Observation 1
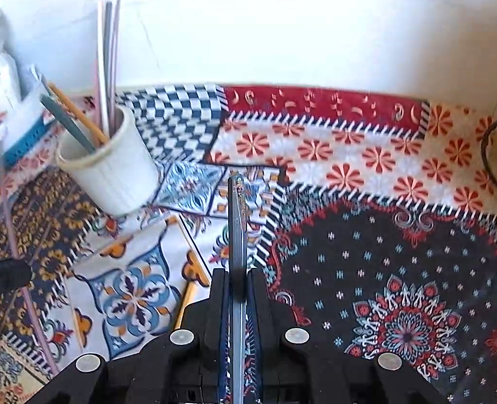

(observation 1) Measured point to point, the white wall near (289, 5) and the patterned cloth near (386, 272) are twenty-seven centimetres apart.
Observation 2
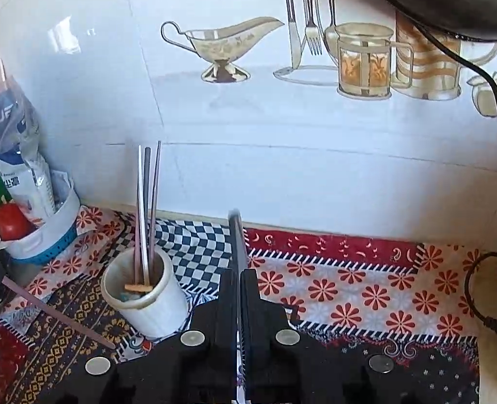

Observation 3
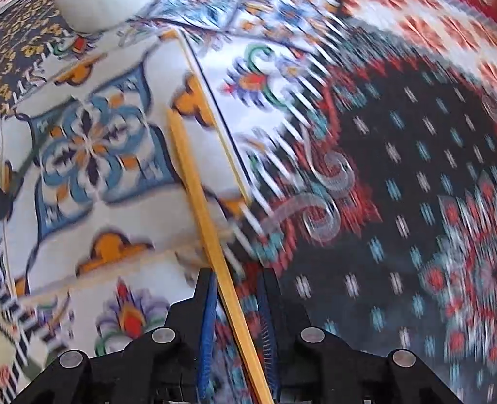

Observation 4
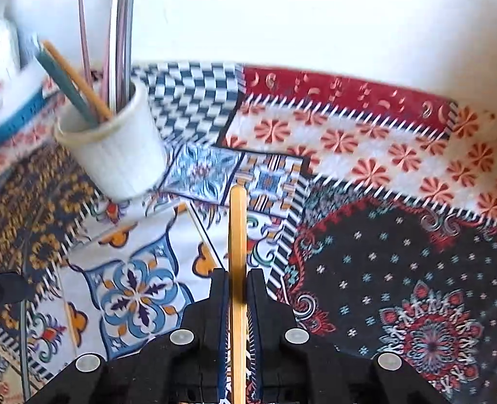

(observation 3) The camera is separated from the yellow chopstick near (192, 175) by fourteen centimetres.
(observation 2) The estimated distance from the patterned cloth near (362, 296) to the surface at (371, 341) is seven centimetres.
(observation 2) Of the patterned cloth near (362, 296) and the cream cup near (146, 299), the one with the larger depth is the patterned cloth.
